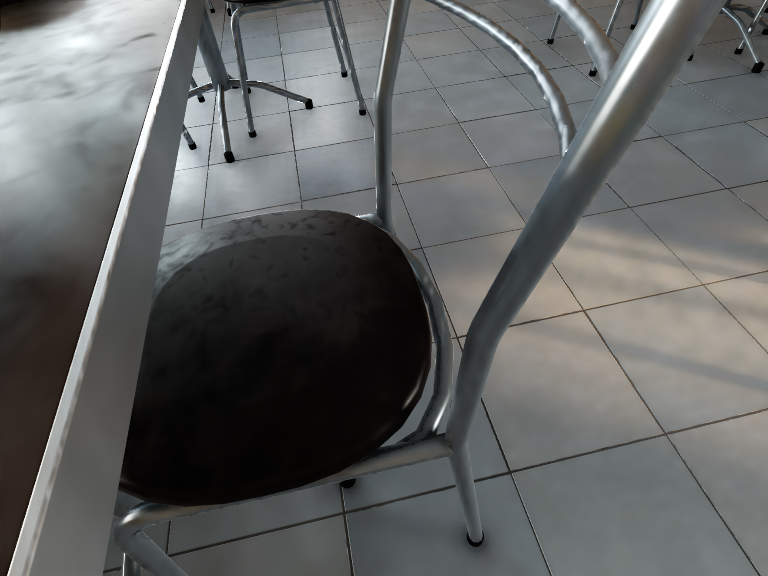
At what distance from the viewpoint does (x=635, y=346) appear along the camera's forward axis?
972mm

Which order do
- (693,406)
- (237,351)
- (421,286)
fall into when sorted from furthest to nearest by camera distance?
(693,406), (421,286), (237,351)

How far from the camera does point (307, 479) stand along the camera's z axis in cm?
39.4

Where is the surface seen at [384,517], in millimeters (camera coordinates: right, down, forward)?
(1, 407, 777)

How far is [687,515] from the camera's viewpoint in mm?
748

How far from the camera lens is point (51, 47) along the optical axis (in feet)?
0.875

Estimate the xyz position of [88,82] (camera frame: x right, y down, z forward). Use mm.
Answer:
(-153, -106, 227)

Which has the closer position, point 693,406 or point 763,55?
point 693,406

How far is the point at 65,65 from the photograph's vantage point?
24.5cm

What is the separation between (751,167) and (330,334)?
1561 mm

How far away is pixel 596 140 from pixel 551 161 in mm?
1403

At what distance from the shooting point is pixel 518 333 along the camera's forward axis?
1016mm

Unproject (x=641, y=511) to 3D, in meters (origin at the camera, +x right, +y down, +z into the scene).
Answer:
(0.444, 0.386, 0.756)

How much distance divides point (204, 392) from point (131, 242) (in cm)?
32.1

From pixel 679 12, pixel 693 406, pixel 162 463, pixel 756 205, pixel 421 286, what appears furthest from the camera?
pixel 756 205

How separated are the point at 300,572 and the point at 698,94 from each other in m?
2.055

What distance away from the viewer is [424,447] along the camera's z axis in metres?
0.426

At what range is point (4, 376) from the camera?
10.8 centimetres

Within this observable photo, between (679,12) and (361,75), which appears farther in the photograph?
(361,75)

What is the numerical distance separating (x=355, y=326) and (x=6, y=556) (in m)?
0.394

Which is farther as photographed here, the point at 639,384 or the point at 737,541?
the point at 639,384

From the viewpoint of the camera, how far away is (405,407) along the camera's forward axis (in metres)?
0.427

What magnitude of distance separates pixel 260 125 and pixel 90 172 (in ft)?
5.709
